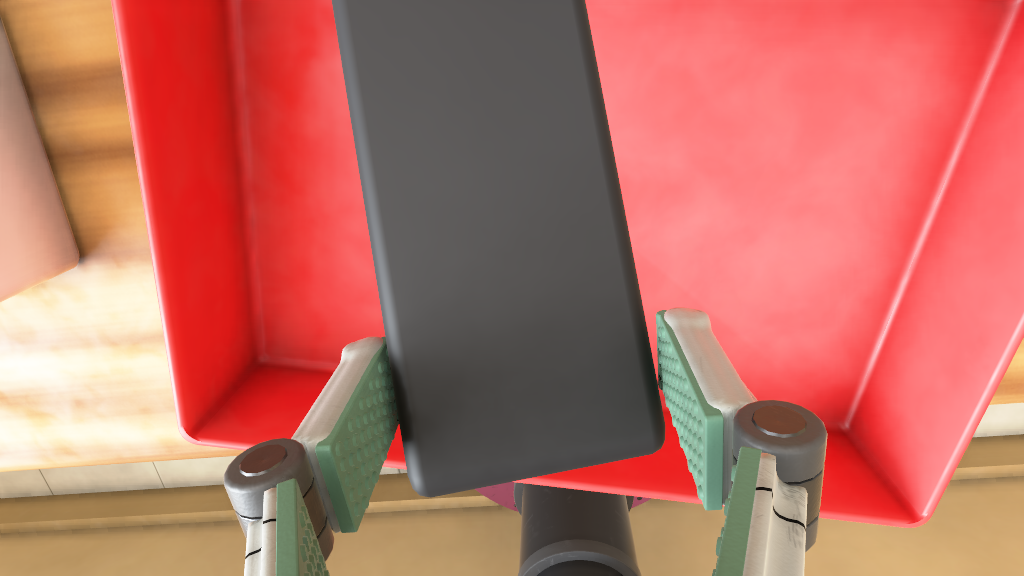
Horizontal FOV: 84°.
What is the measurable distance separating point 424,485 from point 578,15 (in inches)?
5.34

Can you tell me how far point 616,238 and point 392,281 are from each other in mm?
62

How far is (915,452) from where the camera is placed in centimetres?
32.3

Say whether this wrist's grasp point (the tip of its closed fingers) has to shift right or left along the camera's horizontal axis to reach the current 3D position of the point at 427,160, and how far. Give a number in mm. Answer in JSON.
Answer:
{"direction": "left", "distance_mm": 26}

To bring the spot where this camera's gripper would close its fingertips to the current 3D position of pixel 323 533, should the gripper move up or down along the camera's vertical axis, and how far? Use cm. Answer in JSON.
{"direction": "down", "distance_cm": 2.8}

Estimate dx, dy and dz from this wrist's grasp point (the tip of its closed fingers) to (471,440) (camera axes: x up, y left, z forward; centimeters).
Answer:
(-1.6, 1.4, -0.7)

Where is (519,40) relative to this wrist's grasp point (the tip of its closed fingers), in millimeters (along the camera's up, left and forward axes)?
(93, 1, 2)

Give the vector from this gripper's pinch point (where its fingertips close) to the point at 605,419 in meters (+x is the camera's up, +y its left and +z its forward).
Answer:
(-0.011, -0.021, -0.004)

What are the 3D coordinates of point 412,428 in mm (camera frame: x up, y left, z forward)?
(-37, 26, 149)

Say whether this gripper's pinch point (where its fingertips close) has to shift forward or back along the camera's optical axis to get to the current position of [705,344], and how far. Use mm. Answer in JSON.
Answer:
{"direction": "back", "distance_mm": 21}

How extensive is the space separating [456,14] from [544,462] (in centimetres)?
12.5

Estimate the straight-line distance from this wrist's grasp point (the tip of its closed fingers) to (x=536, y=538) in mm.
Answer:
557

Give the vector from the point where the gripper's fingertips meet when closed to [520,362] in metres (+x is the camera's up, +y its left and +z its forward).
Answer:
(0.004, 0.001, -0.005)

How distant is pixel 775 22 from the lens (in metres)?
0.297

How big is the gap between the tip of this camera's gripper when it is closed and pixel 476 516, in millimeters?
1181

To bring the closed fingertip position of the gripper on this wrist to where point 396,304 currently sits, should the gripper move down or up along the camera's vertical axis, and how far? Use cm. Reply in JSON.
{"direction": "up", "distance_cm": 2.0}

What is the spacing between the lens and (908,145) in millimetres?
317

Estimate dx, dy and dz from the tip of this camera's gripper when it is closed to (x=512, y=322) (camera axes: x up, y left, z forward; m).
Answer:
(0.015, 0.003, -0.004)

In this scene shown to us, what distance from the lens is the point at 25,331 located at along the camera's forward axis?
0.402 metres

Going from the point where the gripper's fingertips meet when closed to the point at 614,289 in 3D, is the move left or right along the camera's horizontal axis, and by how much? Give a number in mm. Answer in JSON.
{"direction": "right", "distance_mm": 24}
